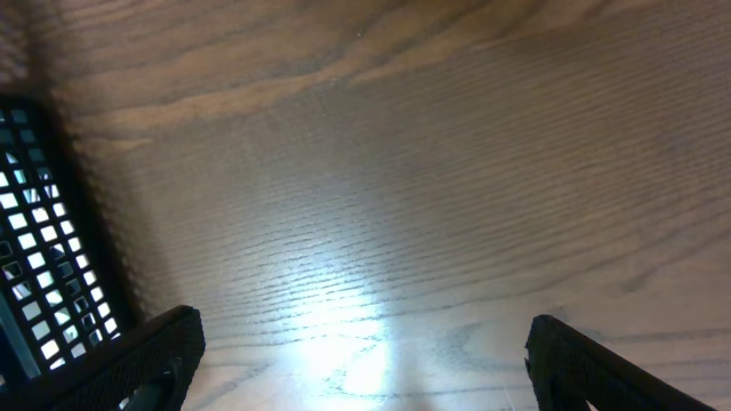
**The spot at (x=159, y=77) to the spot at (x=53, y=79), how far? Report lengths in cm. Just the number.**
7.4

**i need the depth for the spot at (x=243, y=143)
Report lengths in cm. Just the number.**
24.6

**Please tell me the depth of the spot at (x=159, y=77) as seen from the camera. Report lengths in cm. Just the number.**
24.0

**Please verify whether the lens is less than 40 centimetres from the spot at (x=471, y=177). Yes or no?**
Yes

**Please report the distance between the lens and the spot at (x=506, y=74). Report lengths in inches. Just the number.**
8.9

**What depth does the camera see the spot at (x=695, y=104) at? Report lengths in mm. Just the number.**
222

